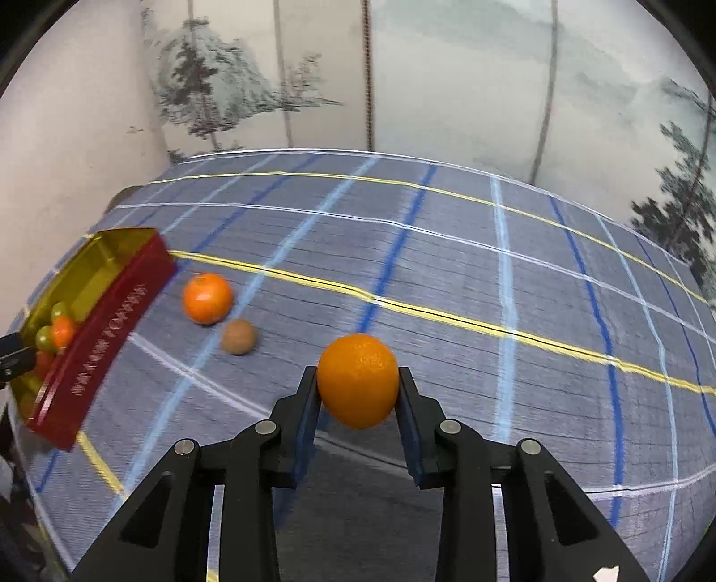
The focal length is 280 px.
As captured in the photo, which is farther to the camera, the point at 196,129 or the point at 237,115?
the point at 196,129

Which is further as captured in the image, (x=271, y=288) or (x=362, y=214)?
(x=362, y=214)

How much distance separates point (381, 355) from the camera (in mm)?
103

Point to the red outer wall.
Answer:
(108, 331)

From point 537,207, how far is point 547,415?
31.2 cm

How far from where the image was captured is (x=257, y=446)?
0.220 ft

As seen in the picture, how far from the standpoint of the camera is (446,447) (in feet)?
0.23

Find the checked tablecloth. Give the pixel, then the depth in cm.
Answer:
[448, 269], 22.8 cm

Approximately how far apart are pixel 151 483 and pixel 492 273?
10.27 inches

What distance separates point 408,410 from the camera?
3.46 inches

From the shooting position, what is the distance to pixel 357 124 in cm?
72.7

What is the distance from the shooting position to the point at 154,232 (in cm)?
21.7

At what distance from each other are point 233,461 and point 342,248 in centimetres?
21.4

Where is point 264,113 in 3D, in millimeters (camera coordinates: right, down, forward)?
(-397, -838, 946)

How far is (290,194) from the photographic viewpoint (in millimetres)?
340

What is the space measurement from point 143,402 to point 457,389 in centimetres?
22.0

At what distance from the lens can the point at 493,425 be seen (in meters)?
0.14

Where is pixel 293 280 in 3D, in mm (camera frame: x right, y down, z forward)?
(-51, -20, 224)
